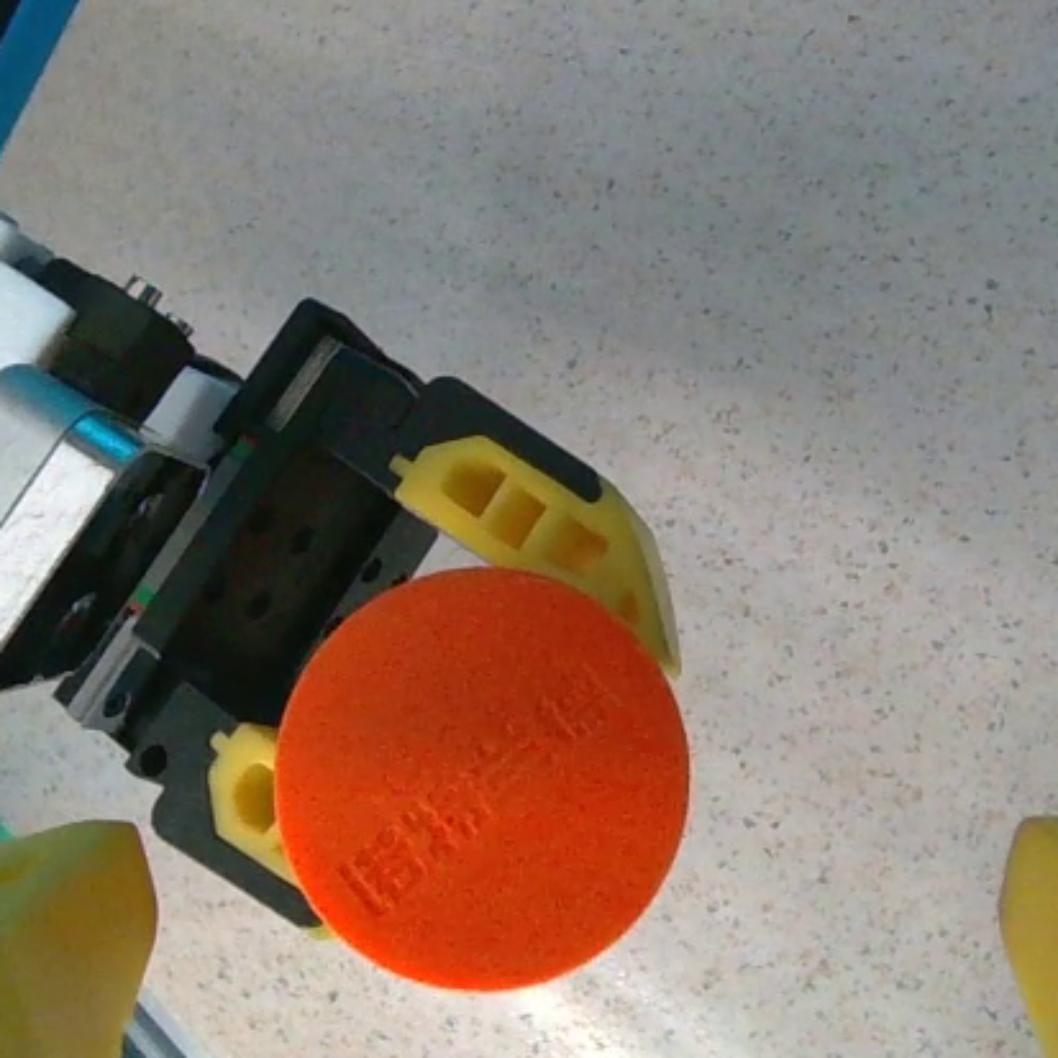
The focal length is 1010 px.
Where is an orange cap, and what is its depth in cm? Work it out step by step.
Location: (485, 741)
Edge pixels: (482, 569), (482, 987)
Size in pixels = 987 − 569 = 418 px
Real size ≈ 4.9 cm
Depth = focal length × real size / size in pixels = 1010 × 4.9 / 418 = 11.8 cm
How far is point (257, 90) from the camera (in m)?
0.56
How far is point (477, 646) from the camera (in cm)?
12.1
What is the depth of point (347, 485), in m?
0.21
